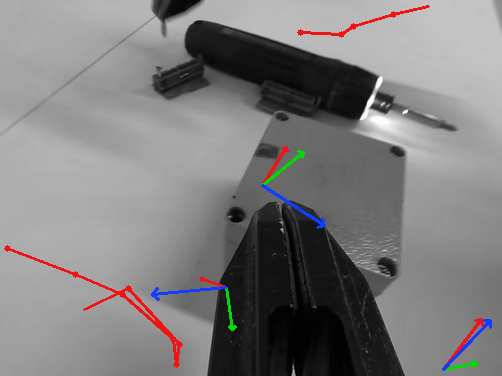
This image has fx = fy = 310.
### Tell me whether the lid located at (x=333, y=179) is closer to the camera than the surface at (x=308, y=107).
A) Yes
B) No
A

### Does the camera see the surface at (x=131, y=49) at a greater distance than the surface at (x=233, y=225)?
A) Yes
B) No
A

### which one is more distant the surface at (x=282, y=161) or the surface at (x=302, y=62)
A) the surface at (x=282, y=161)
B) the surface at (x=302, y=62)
B

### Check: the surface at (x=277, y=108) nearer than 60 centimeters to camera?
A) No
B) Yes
B

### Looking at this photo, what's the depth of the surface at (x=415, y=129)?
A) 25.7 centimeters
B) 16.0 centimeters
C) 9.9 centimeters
A

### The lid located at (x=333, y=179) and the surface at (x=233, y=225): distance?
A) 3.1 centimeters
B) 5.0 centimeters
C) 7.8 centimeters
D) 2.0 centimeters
B

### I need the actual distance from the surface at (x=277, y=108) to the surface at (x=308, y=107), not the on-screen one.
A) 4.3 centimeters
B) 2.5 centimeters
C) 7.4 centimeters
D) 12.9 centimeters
B

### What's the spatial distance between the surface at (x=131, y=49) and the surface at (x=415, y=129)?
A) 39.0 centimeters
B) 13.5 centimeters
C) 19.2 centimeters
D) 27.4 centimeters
D

